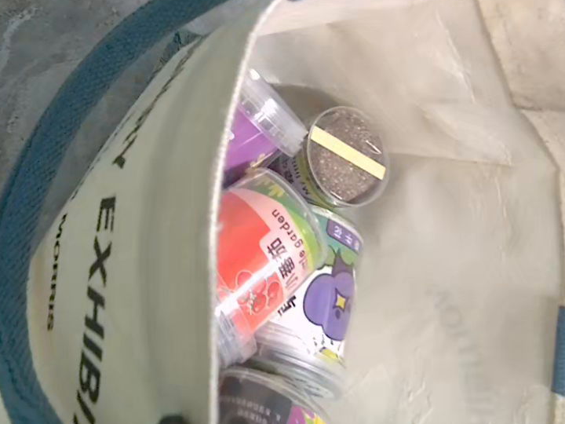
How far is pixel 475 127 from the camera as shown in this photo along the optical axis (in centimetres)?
31.1

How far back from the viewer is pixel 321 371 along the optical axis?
31.2cm

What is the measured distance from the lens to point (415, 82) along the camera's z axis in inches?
11.50

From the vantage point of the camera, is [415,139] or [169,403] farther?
[415,139]

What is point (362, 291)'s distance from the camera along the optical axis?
34.5 cm

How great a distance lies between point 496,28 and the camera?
260 millimetres

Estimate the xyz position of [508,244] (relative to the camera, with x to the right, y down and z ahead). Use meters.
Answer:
(0.123, 0.014, 0.325)

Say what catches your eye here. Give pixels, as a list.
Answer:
- blue strap (25,178)

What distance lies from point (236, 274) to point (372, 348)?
0.128 meters

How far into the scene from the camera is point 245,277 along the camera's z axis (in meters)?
0.250

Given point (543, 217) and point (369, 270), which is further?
point (369, 270)

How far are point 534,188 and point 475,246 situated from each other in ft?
0.142

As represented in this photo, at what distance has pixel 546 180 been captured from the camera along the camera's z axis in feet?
1.041

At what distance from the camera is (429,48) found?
0.273 metres

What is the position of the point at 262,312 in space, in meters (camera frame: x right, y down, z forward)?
(-0.012, 0.044, 0.264)

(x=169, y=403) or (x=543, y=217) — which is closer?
(x=169, y=403)

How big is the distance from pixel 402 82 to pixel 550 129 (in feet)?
0.262

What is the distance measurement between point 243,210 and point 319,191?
73 millimetres
